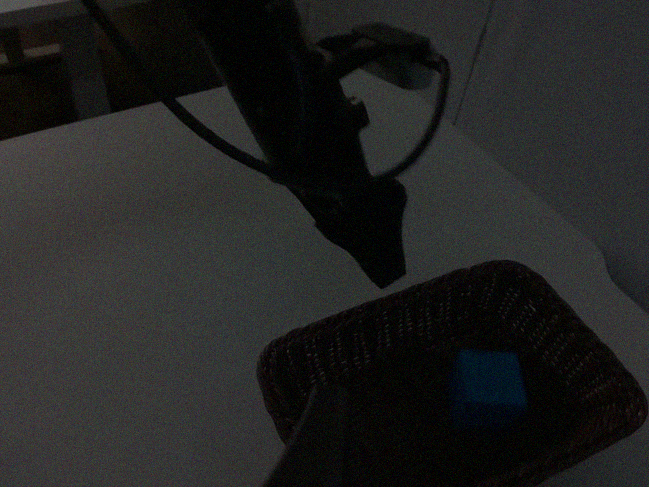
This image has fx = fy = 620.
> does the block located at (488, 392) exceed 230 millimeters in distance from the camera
yes
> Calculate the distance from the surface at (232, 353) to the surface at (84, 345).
135 millimeters
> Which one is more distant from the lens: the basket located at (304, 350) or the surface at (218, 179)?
the surface at (218, 179)
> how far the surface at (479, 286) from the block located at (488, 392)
124 millimeters
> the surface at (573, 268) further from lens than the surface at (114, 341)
yes
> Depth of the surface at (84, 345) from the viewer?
574 millimeters
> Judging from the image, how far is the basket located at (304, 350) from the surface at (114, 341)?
187 millimeters
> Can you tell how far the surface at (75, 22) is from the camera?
1063 millimeters
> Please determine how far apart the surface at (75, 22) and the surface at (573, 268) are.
892 millimeters
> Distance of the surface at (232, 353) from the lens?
585 millimeters
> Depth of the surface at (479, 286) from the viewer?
600 millimeters
